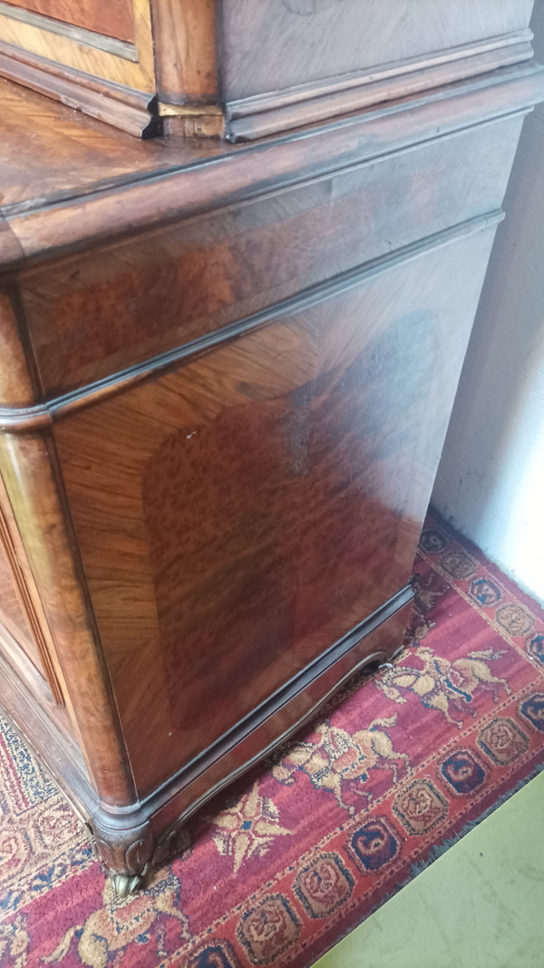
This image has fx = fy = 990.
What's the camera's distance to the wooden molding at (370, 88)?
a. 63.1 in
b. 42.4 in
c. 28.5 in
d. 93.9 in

b

